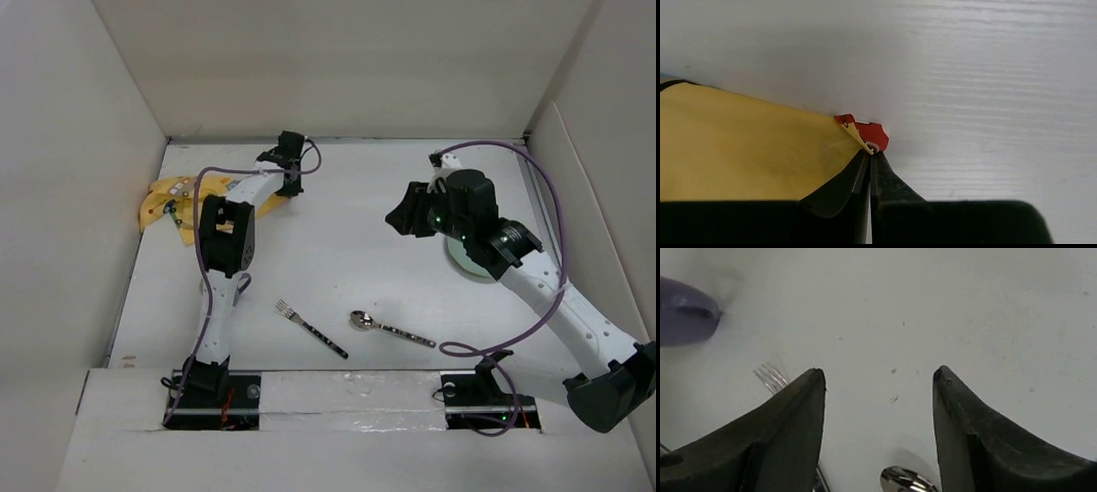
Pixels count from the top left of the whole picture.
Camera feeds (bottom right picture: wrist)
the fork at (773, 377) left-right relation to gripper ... Left.
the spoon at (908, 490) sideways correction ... Right by 19 millimeters.
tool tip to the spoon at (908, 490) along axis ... 51 millimeters.
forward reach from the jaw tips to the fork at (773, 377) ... 187 millimeters.
